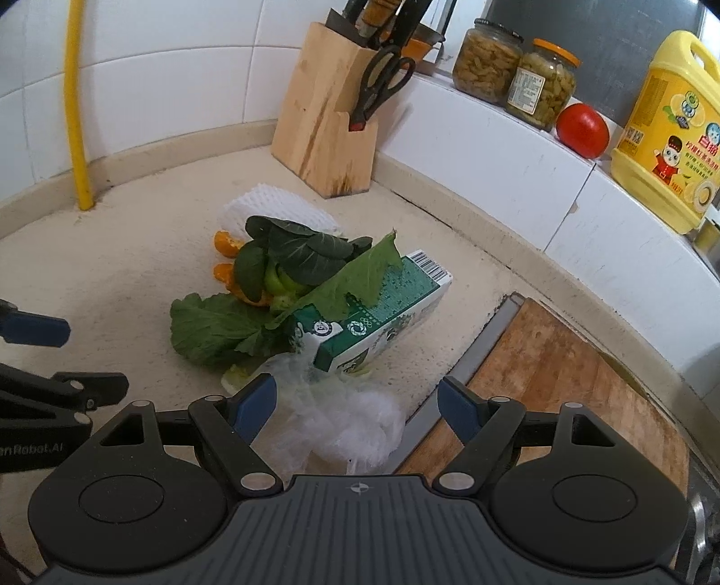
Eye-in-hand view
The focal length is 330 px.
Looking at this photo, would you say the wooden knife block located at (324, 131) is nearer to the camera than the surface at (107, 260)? No
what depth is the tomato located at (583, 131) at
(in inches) Roughly 11.2 inches
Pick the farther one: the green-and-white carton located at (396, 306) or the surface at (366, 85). The surface at (366, 85)
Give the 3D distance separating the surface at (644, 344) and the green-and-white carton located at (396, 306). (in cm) Roughly 34.4 centimetres
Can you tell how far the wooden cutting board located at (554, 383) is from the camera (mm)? Roughly 247 millimetres
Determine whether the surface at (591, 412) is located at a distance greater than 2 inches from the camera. Yes
